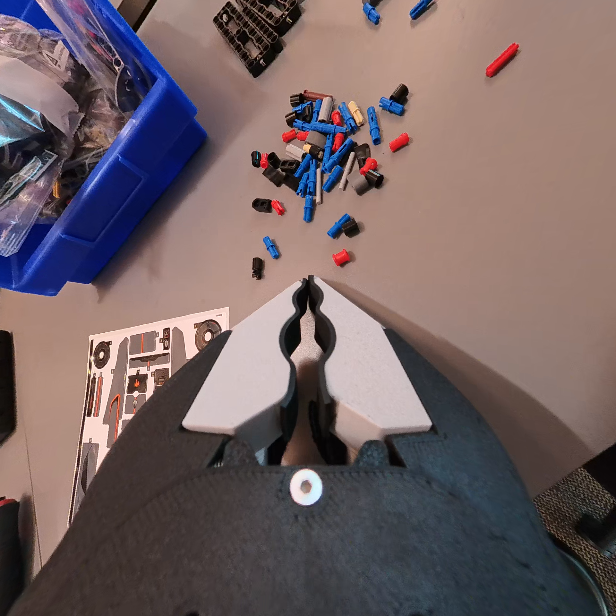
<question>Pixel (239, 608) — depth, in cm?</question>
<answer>Around 3.7 cm</answer>
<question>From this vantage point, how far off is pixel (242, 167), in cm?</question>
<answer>Around 20.0 cm</answer>
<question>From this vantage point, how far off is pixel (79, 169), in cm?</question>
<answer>Around 22.3 cm</answer>
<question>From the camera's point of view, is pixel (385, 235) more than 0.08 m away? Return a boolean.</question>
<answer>True</answer>
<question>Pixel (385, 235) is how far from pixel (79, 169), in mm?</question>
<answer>Around 265 mm</answer>
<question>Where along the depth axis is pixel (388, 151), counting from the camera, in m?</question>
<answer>Around 0.150 m</answer>
